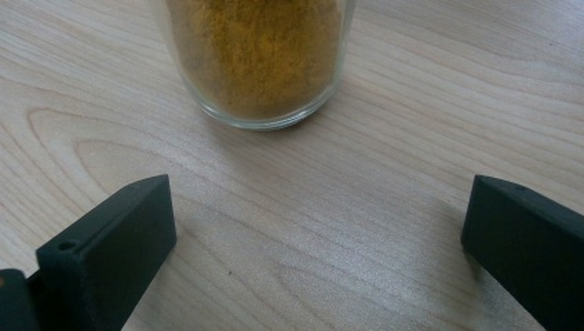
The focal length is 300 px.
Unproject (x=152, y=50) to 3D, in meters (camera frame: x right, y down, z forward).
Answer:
(-0.046, -0.038, 0.098)

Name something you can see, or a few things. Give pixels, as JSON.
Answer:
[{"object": "jar", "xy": [258, 62]}]

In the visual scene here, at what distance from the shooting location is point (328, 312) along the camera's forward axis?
0.063 metres

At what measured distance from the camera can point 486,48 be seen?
100 mm

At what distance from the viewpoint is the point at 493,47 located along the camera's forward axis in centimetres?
10.0

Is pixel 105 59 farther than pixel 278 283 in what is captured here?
Yes

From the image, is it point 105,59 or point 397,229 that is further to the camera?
point 105,59

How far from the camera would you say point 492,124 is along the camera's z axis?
0.279 ft

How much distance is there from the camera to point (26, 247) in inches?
2.68

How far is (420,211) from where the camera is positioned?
0.073m

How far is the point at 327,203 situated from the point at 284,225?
0.47 inches

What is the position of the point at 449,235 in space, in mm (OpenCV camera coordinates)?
(38, 16, 70)

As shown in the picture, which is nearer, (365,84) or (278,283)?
(278,283)

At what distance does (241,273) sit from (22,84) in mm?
89

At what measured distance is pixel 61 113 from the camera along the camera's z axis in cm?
8.6

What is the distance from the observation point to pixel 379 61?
0.317 ft
